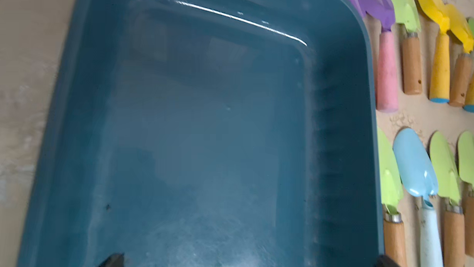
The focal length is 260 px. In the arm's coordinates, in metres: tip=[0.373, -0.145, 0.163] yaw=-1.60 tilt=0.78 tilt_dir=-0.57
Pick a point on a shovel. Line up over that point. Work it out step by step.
Shovel: at (405, 8)
Where the gripper would land: (179, 191)
Error right in the picture ≈ 0.333 m
Error up in the picture ≈ 0.232 m
Picture right, in the arm's axes = (cos(yaw), sin(yaw)) = (cos(-1.60), sin(-1.60)) = (-0.029, -1.000)
Picture up, in the arm's axes = (-sin(yaw), cos(yaw)) = (1.000, -0.029)
Move = error right × picture right + error up × picture up = 0.333 × (-0.029, -1.000) + 0.232 × (1.000, -0.029) = (0.222, -0.340) m
Goal = tip + move = (0.373, -0.145) + (0.222, -0.340) = (0.595, -0.485) m
Distance to move = √(0.222² + (-0.340)²) = 0.406 m
Lined up before moving (within 0.02 m)? 0.406 ≥ 0.02, so no
